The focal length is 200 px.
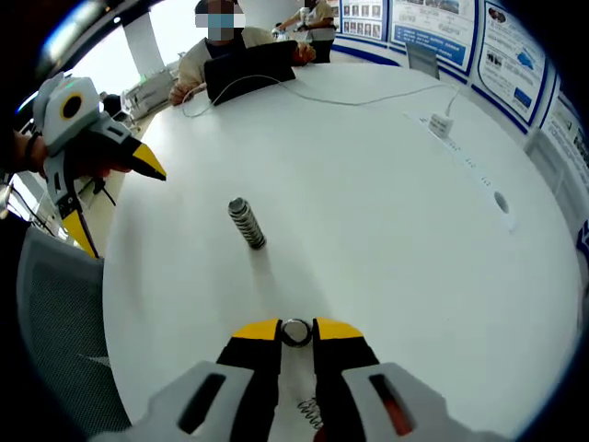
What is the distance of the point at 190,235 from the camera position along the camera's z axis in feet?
0.59

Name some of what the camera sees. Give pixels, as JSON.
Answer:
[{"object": "metal pin", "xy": [294, 330]}]

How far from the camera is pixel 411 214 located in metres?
0.18

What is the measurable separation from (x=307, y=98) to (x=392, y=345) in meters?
0.41

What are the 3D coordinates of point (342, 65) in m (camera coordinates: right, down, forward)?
(0.155, -0.569, 0.488)

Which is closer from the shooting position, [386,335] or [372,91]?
[386,335]

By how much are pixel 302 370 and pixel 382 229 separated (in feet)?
0.46

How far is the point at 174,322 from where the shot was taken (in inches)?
5.31

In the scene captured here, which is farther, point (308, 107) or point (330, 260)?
point (308, 107)

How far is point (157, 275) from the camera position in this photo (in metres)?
0.16

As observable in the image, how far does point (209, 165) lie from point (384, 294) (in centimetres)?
25.5

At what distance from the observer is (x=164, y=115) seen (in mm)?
399

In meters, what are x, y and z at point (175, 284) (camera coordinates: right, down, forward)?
(-0.118, 0.055, 0.154)

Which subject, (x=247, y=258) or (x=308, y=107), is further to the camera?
(x=308, y=107)

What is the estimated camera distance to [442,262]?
0.481 feet

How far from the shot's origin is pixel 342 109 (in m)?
0.29

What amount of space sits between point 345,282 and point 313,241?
0.04 meters

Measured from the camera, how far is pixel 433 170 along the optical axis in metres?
0.21
